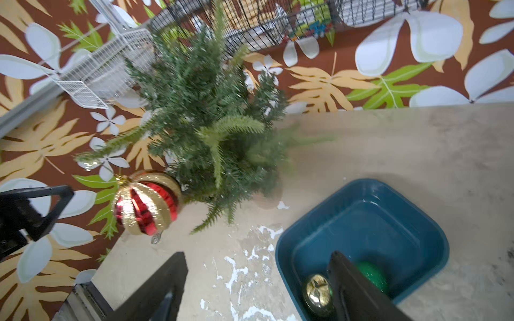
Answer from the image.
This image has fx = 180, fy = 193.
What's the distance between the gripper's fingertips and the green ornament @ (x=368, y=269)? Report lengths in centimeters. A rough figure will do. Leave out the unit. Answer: 28
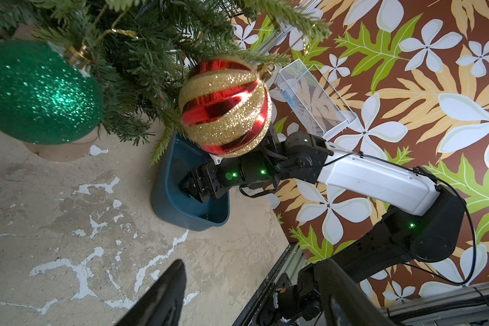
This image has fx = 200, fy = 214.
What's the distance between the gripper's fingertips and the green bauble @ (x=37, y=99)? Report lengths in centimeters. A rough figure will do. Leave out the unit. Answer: 14
